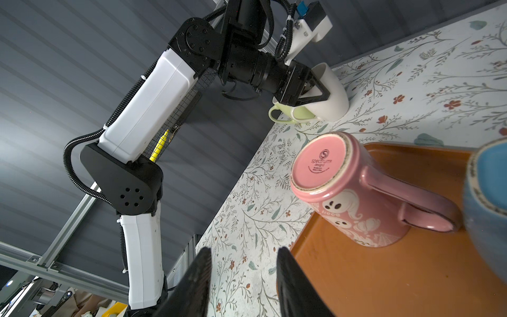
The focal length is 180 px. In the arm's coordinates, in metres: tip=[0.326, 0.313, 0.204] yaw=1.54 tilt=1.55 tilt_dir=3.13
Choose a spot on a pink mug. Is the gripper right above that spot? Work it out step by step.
Pink mug: at (372, 205)
Where the gripper would land: below the image
Error right in the image: about 0.061 m
Error up in the image: about 0.070 m
Image right, in the arm's axes = (cos(yaw), sin(yaw)) = (cos(1.54), sin(1.54)) = (0.031, 1.000)
Image up, in the arm's axes = (-sin(yaw), cos(yaw)) = (-1.000, 0.031)
Move = error right * image right + error up * image up = 0.061 * (0.031, 1.000) + 0.070 * (-1.000, 0.031) = (-0.068, 0.063) m
New position = tip + move = (0.326, 0.313) + (-0.068, 0.063) = (0.258, 0.376) m
Length of the move = sqrt((-0.068)^2 + 0.063^2) = 0.093 m
Lined up (within 0.02 m)? 0.093 >= 0.02, so no
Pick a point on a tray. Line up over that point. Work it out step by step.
Tray: at (428, 275)
Where the gripper would land: below the image
Error right in the image: about 0.056 m
Error up in the image: about 0.036 m
Image right, in the arm's axes = (cos(yaw), sin(yaw)) = (cos(1.54), sin(1.54)) = (0.031, 1.000)
Image up, in the arm's axes = (-sin(yaw), cos(yaw)) = (-1.000, 0.031)
Move = error right * image right + error up * image up = 0.056 * (0.031, 1.000) + 0.036 * (-1.000, 0.031) = (-0.034, 0.057) m
New position = tip + move = (0.326, 0.313) + (-0.034, 0.057) = (0.292, 0.370) m
Length of the move = sqrt((-0.034)^2 + 0.057^2) = 0.066 m
Lined up already (within 0.02 m)? 0.066 >= 0.02, so no
